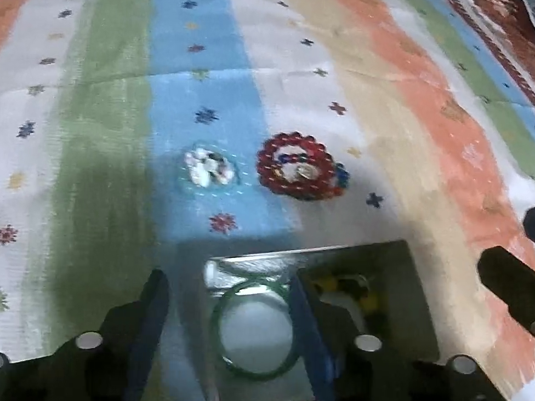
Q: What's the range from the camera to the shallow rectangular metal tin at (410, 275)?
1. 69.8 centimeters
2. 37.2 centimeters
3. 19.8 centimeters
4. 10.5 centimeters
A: 3.
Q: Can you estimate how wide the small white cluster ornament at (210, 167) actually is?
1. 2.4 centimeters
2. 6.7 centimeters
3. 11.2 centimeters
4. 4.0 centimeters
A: 4.
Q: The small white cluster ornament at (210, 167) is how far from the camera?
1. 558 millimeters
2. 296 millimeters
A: 2.
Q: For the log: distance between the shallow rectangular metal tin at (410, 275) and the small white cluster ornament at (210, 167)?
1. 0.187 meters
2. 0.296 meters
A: 1.
